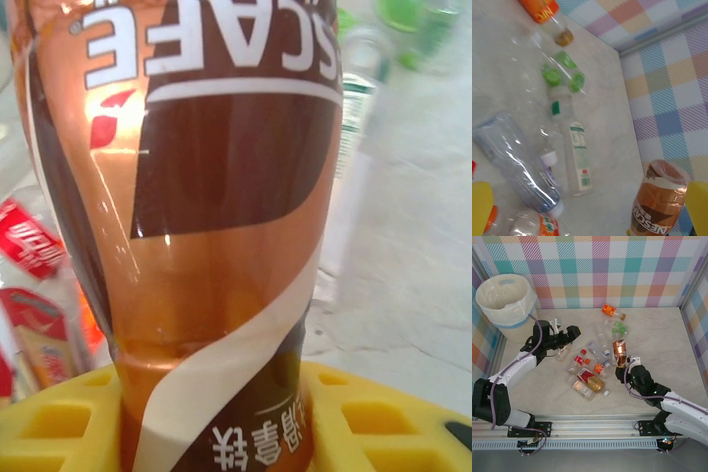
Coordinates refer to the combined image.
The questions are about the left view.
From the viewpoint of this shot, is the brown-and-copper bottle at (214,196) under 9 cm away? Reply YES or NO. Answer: YES
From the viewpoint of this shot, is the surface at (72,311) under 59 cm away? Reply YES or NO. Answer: YES
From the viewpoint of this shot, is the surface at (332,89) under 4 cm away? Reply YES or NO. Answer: NO
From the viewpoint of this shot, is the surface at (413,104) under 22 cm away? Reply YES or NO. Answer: NO
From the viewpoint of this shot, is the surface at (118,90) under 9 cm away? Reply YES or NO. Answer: YES
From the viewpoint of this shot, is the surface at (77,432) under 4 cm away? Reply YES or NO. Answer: NO
